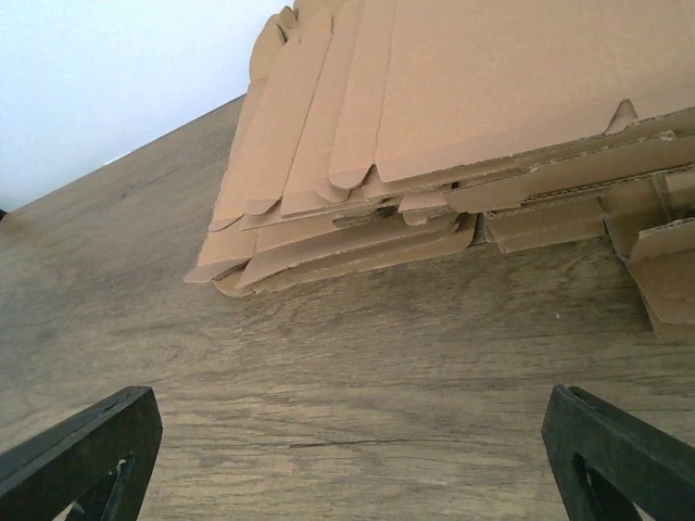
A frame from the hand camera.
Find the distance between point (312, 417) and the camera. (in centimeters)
25.4
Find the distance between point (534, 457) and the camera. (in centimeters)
18.9
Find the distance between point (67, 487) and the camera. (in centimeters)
7.0
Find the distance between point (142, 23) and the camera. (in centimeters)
47.9
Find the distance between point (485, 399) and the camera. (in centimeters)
21.1
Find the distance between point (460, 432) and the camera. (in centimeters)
20.9
